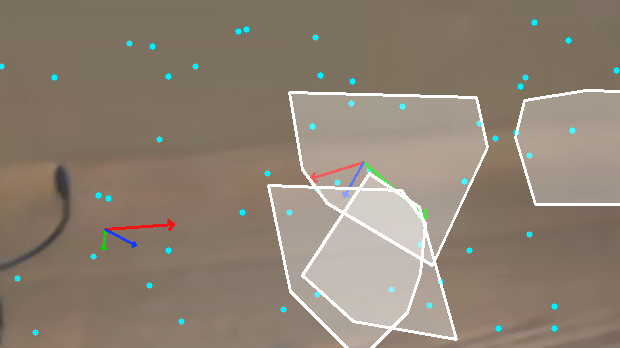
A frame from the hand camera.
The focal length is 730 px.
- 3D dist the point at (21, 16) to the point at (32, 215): 16.5 cm.
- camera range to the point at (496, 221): 61.4 cm.
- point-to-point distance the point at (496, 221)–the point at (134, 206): 29.9 cm.
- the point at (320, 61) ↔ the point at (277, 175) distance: 11.0 cm.
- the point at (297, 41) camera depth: 65.1 cm.
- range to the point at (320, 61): 66.7 cm.
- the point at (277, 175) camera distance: 65.1 cm.
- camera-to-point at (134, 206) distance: 60.2 cm.
